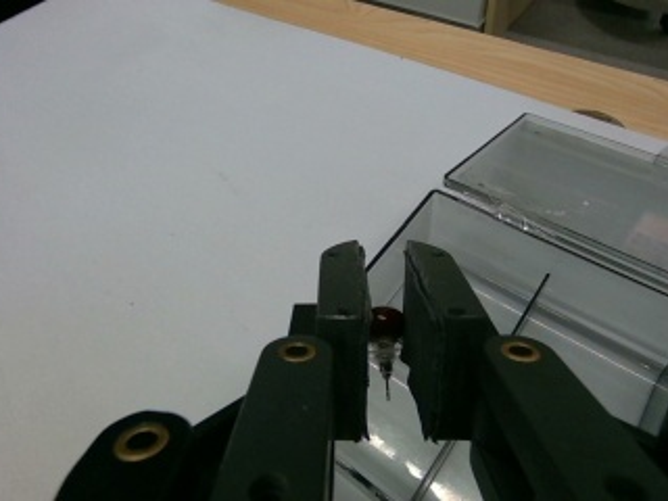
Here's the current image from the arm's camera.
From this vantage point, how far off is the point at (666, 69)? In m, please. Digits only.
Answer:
1.24
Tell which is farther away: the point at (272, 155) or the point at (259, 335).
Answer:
point at (272, 155)
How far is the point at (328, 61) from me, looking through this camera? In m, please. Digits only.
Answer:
0.37
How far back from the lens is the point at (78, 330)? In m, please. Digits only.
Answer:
0.24
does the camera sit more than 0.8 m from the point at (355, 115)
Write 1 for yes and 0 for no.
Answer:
0
